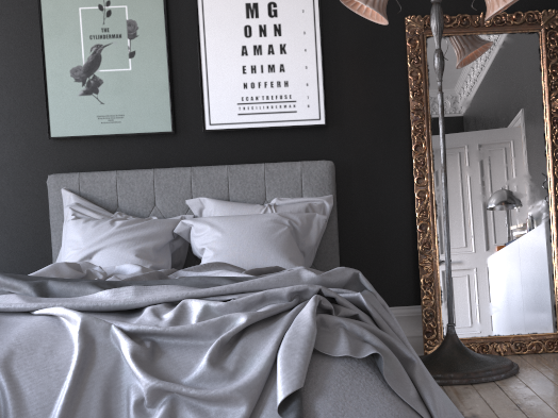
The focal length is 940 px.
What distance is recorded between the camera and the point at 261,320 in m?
3.51

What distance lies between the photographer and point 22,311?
148 inches

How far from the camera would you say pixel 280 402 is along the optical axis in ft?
10.5

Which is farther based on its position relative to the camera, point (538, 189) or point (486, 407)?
point (538, 189)

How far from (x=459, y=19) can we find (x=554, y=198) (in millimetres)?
1291

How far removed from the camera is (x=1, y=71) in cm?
619

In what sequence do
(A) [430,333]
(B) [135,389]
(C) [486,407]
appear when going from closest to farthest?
(B) [135,389]
(C) [486,407]
(A) [430,333]

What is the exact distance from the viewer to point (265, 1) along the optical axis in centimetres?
606

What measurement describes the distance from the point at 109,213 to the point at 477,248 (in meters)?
2.30

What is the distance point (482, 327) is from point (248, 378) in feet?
9.71

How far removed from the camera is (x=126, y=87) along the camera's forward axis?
6.11 m

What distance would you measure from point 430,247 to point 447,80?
3.53 ft

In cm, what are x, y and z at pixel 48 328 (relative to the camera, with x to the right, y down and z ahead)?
(-86, 45, 360)

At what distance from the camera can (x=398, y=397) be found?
3.33m

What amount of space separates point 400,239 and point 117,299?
265cm

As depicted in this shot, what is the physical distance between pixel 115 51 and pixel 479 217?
252 cm

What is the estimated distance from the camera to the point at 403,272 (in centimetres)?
610

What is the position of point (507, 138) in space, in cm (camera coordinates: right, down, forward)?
(146, -45, 597)

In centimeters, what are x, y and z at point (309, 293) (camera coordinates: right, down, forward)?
(12, 32, 361)

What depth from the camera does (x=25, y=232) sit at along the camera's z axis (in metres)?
6.20

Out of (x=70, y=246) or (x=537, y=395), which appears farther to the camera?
(x=70, y=246)

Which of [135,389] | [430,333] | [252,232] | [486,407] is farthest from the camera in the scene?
[430,333]

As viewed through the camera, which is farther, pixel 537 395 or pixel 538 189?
pixel 538 189
